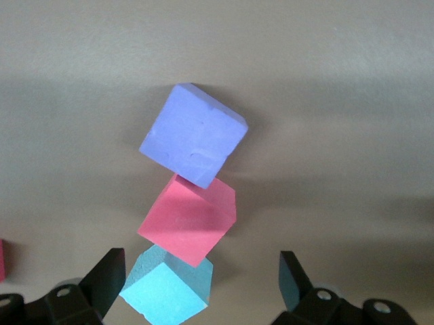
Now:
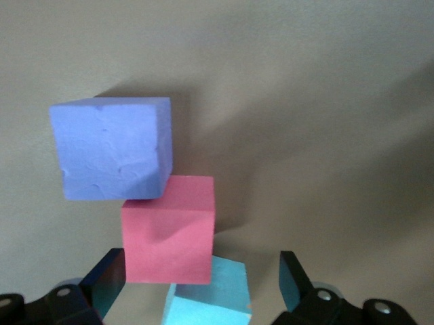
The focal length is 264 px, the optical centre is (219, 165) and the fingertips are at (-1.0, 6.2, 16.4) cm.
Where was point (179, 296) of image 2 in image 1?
[165, 263]
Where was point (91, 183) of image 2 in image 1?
[165, 150]
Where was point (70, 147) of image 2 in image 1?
[170, 118]
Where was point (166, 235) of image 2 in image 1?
[191, 216]
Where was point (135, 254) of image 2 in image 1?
[159, 216]
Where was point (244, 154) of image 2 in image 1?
[267, 188]
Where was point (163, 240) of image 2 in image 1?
[186, 219]
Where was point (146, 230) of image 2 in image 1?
[179, 205]
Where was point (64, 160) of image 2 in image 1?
[158, 124]
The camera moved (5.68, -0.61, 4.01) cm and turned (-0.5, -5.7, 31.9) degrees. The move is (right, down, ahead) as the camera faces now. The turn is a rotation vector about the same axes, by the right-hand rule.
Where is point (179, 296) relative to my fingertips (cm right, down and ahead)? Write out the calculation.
Same point in image 1: (165, 263)
Lens distortion: small
With the camera's turn undone = (165, 263) rotated by (0.5, 5.7, -31.9) degrees = (249, 267)
Shift in x = 249 − 179 = 70 px
Pixels from centre = 249 − 219 = 30 px
Depth = (focal length × move right − pixels from centre × move ahead) / shift = (264 × 5.68 − 30 × 4.01) / 70 = (1499.52 − 120.3) / 70 = 1379.22 / 70 = 19.7 cm
Right of the camera = (x − centre x) × depth / focal length = (179 − 219) × 19.7 / 264 = -3.0 cm
Down from the camera = (y − centre y) × depth / focal length = (296 − 165) × 19.7 / 264 = 9.8 cm
Offset = (right, down, depth) − fingertips = (-3.0, 9.8, 19.7) − (-1.0, 6.2, 16.4) = (-2.0, 3.6, 3.3) cm
Between the fingers? no
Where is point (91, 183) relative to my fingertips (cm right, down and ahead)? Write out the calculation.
Same point in image 1: (165, 150)
Lens distortion: small
With the camera's turn undone = (165, 150) rotated by (0.5, 5.7, -31.9) degrees = (190, 171)
Shift in x = 190 − 91 = 99 px
Pixels from centre = 190 − 219 = -29 px
Depth = (focal length × move right − pixels from centre × move ahead) / shift = (264 × 5.68 − (-29) × 4.01) / 99 = (1499.52 − (-116.29)) / 99 = 1615.81 / 99 = 16.3 cm
Right of the camera = (x − centre x) × depth / focal length = (91 − 219) × 16.3 / 264 = -7.9 cm
Down from the camera = (y − centre y) × depth / focal length = (183 − 165) × 16.3 / 264 = 1.1 cm
Offset = (right, down, depth) − fingertips = (-7.9, 1.1, 16.3) − (-1.0, 6.2, 16.4) = (-6.9, -5.1, -0.1) cm
Between the fingers? no
